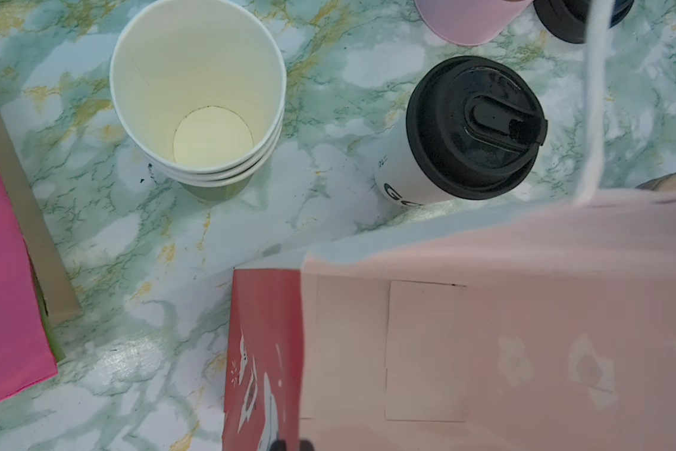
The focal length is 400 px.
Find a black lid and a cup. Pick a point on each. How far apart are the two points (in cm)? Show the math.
Black lid: pixel (475, 119), depth ≈ 24.4 cm
Cup: pixel (198, 72), depth ≈ 25.9 cm
Gap across the image ≈ 17.5 cm
Depth gap = 25.9 − 24.4 = 1.5 cm
Distance = √(gap across the image² + depth gap²) = √(17.5² + 1.5²) = 17.6 cm
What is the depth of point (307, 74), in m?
0.362
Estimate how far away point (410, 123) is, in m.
0.254
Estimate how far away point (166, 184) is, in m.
0.335
